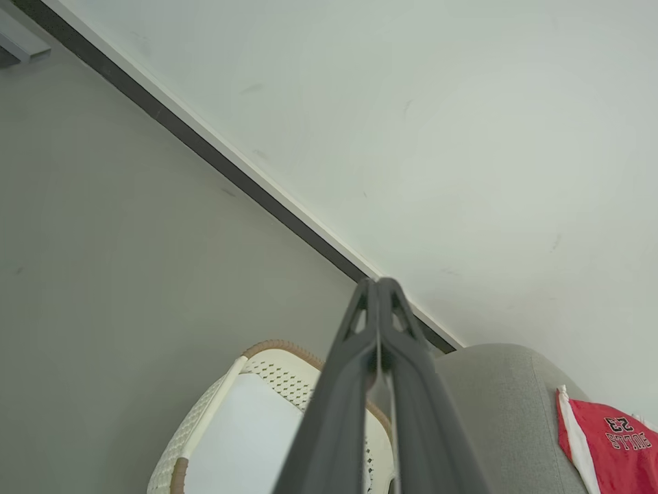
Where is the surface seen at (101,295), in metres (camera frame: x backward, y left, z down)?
(-0.479, 0.306, 0.066)

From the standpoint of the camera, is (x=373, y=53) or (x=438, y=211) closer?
(x=373, y=53)

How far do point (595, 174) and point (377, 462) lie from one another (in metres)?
0.624

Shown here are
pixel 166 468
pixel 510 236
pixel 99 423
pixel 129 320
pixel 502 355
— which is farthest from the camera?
pixel 510 236

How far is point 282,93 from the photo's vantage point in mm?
609

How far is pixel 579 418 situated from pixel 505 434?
128 mm

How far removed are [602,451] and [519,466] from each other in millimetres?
130

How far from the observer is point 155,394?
45.5 cm

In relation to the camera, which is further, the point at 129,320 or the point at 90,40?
the point at 90,40

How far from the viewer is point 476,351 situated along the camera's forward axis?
0.623 meters

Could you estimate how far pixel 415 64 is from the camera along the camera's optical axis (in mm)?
527

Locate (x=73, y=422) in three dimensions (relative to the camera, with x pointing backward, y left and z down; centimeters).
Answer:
(-38.8, 28.8, 19.8)

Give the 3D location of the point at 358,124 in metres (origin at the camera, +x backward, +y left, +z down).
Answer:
(-0.610, -0.054, -0.222)

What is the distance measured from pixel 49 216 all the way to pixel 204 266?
0.216 meters

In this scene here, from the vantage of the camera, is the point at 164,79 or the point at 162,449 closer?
the point at 162,449

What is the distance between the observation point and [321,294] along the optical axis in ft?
2.496

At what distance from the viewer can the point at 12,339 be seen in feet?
1.291

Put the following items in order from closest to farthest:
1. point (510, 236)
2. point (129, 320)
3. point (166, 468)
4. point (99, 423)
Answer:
point (166, 468), point (99, 423), point (129, 320), point (510, 236)

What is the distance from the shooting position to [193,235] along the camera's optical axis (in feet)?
2.041

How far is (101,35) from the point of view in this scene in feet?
2.005

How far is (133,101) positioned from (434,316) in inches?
32.80

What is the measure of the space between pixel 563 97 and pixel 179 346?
2.336 ft

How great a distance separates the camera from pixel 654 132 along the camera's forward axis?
49.1 centimetres
